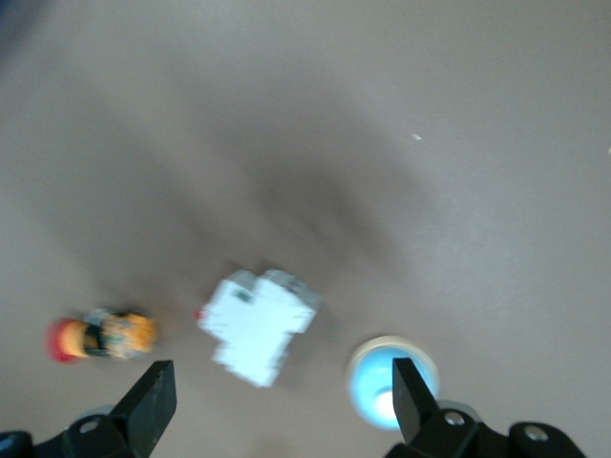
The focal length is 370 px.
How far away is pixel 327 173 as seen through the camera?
0.281m

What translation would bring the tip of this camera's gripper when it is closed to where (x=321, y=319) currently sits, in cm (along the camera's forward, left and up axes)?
(13.2, -2.2, -1.1)

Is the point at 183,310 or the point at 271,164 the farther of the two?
the point at 183,310

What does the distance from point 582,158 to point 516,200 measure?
0.162ft

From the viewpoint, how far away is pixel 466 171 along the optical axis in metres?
0.263

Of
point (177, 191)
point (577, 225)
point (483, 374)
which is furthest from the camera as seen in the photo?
point (177, 191)

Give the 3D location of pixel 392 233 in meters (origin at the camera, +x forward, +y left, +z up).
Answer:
(0.278, -0.064, -0.002)

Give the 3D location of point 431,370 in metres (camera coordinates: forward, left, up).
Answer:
(0.280, -0.095, -0.107)

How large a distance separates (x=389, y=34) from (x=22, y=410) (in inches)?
18.87

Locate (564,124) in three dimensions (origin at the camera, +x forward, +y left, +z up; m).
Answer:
(0.247, -0.174, 0.072)

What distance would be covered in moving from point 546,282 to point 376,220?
0.419ft

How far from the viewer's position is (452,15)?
252 millimetres

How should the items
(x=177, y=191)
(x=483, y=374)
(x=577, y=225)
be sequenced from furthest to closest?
(x=177, y=191)
(x=483, y=374)
(x=577, y=225)

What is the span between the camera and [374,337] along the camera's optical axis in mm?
289

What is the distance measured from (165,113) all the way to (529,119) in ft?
0.896

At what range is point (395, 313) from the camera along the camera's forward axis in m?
0.284

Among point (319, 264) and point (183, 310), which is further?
point (183, 310)

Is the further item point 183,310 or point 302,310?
point 183,310

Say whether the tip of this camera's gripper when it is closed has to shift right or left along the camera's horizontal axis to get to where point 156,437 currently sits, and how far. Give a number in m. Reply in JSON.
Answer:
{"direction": "left", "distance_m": 0.043}

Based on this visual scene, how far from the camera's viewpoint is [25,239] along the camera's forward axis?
0.341m

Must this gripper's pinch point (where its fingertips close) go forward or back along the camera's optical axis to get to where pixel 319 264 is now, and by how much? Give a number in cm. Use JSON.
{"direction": "forward", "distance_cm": 12.7}

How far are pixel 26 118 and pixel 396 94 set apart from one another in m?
0.320

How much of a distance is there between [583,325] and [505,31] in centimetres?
21.2

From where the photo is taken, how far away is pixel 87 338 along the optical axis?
30.5cm

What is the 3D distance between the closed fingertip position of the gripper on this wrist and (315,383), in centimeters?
15.5

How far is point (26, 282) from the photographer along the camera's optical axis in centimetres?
34.6

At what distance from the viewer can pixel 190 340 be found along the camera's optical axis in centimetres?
32.0
